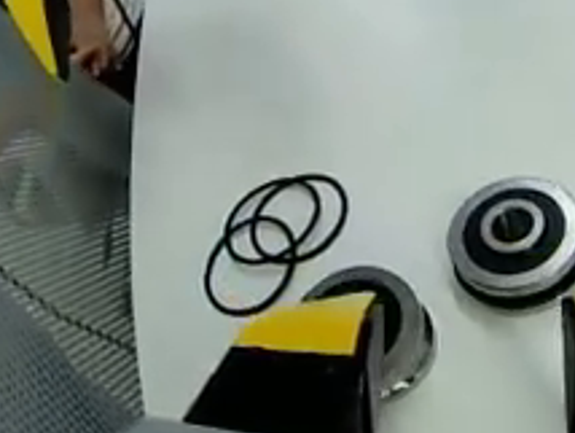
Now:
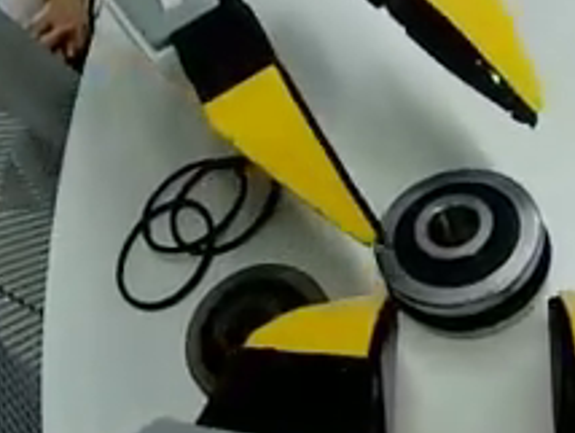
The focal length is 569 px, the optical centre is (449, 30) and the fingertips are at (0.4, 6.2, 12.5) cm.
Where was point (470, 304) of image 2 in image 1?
[530, 288]
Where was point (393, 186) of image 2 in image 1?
[452, 194]
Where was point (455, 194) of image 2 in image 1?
[512, 199]
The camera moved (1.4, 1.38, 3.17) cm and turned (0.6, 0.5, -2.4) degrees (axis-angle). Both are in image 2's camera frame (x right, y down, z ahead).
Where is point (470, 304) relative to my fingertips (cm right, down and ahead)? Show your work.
Same point in image 1: (530, 288)
Lens distortion: too large to triangulate
Depth ≈ 11.8 cm
Right of the camera ≈ 0.5 cm
Down from the camera ≈ 6.2 cm
From the fingertips = (right, down, depth) − fingertips = (0.5, 6.2, 11.8) − (0.4, 6.2, 12.5) = (0.1, 0.0, -0.7) cm
Between the fingers? yes
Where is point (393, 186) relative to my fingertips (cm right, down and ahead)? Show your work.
Same point in image 1: (452, 194)
Lens distortion: small
Corrected for the turn = (452, 194) rotated by (-0.6, -0.5, 2.4) degrees = (440, 200)
Shift in x = 440 − 393 = 47 px
Pixels from centre = 440 − 449 = -9 px
Depth = (focal length × move right − pixels from centre × move ahead) ÷ shift = (569 × 1.4 − (-9) × 3.17) ÷ 47 = (796.6 − (-28.53)) ÷ 47 = 825.13 ÷ 47 = 17.6 cm
Right of the camera ≈ -1.8 cm
Down from the camera ≈ 5.0 cm
From the fingertips = (right, down, depth) − fingertips = (-1.8, 5.0, 17.6) − (0.4, 6.2, 12.5) = (-2.2, -1.2, 5.1) cm
Between the fingers? no
